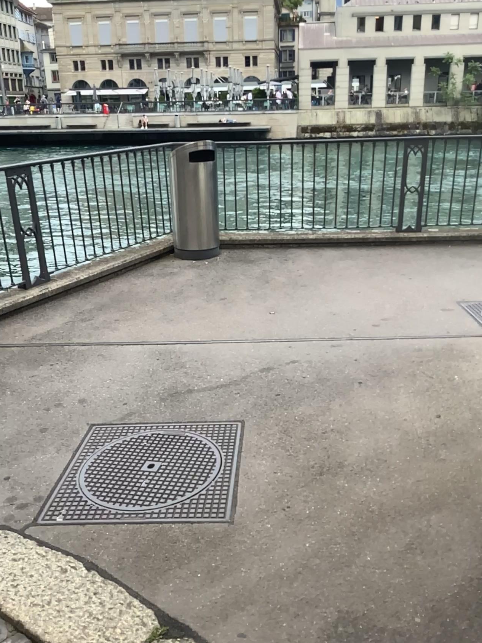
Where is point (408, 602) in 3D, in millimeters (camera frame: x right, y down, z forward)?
(548, 919, 1974)

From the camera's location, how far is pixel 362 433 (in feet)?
9.87

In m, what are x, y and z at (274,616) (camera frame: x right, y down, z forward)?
(0.11, 0.96, 1.96)

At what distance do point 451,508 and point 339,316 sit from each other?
2.33 m

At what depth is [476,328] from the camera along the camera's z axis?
4.21m

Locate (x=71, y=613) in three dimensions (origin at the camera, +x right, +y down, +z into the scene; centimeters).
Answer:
(-57, 98, 202)

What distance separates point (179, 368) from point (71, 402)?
714mm

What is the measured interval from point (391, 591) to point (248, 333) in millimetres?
2508

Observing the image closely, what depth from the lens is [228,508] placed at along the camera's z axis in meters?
2.53

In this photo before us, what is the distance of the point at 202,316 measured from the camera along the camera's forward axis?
4741 mm

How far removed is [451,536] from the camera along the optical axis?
2249 mm

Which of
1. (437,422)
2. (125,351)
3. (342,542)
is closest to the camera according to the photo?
(342,542)

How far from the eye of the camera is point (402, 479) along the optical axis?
2623 millimetres

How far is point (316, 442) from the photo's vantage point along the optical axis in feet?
9.72

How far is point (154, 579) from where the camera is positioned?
84.7 inches

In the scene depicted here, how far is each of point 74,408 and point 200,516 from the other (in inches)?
49.9

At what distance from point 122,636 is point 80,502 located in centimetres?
79

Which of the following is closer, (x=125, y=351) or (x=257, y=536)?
(x=257, y=536)

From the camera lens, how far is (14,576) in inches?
86.6

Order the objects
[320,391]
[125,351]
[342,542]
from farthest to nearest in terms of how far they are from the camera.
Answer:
[125,351]
[320,391]
[342,542]

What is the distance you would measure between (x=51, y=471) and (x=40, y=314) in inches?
90.0

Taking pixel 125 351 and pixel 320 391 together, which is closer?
pixel 320 391
